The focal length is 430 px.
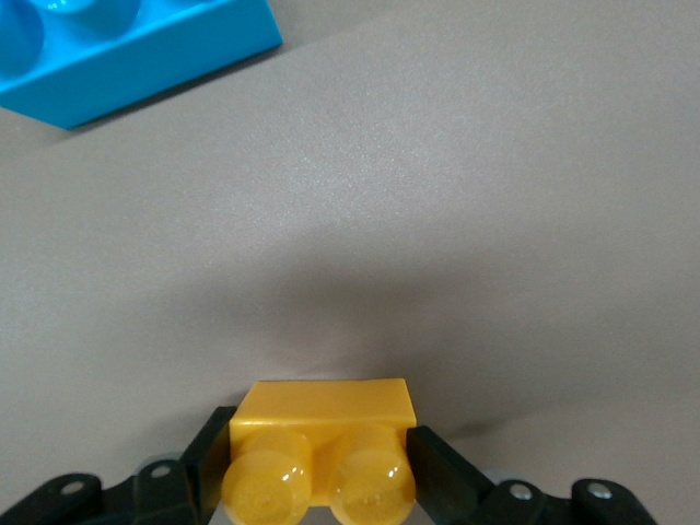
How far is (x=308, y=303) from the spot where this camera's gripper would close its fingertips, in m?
0.05

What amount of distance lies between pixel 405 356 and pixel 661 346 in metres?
0.10

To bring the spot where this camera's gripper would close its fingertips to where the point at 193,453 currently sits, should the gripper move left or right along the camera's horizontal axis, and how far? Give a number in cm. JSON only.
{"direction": "left", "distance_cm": 3.7}

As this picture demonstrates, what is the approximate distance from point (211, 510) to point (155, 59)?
0.478 ft

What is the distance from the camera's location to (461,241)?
0.553ft

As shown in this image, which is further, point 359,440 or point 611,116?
point 611,116

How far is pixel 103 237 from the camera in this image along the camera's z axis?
0.17 meters

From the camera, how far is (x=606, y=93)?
0.16 meters

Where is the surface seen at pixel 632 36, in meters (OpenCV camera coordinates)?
(0.107, -0.089, 0.162)

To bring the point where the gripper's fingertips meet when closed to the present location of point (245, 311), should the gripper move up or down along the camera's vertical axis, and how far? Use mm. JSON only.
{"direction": "up", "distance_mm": 45}

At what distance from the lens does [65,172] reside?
0.544 ft

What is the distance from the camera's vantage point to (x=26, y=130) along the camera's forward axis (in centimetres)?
16.4

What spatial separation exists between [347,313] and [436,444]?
0.204ft

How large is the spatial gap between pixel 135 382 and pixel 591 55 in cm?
22.3

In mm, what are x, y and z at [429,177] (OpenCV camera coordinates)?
(30, -35, 167)

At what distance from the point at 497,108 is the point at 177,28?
116 mm

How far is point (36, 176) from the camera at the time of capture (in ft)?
0.55

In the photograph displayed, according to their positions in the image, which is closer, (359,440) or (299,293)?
(359,440)

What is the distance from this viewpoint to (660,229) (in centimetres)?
16.8

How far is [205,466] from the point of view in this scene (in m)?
0.12

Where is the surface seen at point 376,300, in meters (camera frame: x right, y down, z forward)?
(0.009, 0.013, 0.171)

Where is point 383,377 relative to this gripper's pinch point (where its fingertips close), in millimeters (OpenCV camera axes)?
(23, -17, 9)

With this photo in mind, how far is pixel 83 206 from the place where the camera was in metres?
0.17

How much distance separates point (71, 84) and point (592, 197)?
0.19 metres
